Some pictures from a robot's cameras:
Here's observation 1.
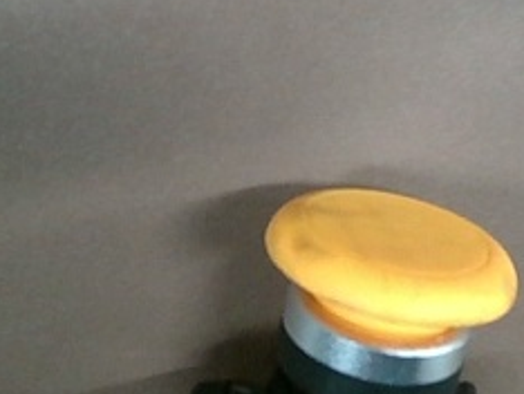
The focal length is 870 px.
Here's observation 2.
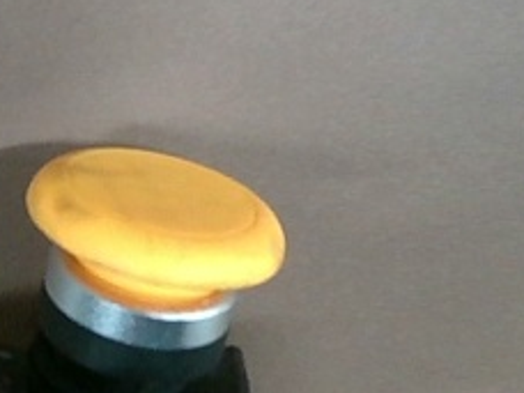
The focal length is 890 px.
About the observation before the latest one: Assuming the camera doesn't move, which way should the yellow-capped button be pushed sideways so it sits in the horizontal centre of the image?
left
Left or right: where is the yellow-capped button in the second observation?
left
